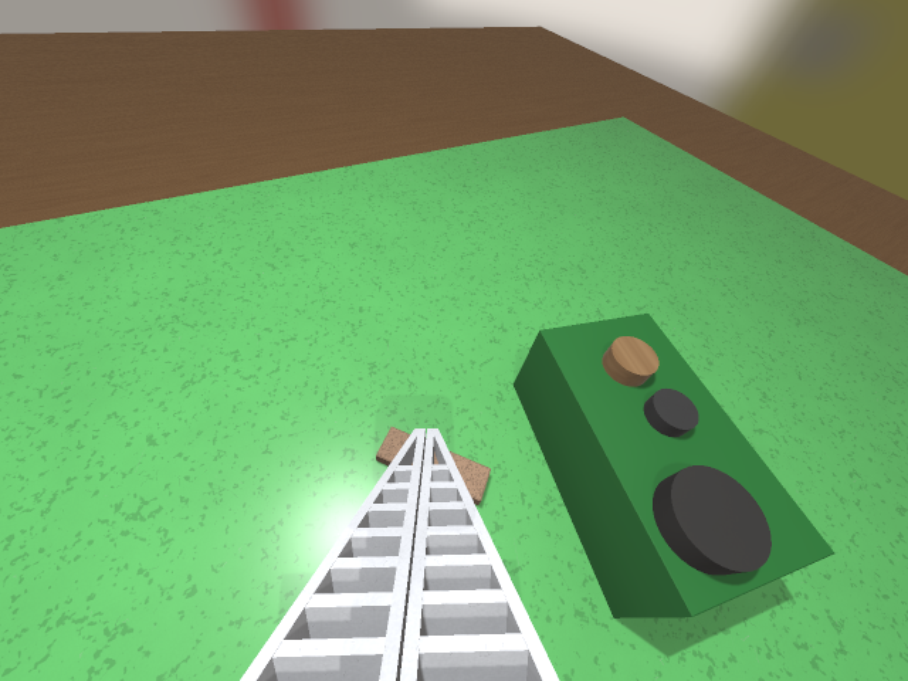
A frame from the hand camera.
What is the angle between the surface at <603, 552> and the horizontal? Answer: 90 degrees
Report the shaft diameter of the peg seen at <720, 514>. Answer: 39 mm
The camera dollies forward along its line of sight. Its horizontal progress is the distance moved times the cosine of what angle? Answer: 52 degrees
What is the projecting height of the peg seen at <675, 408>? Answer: 9 mm
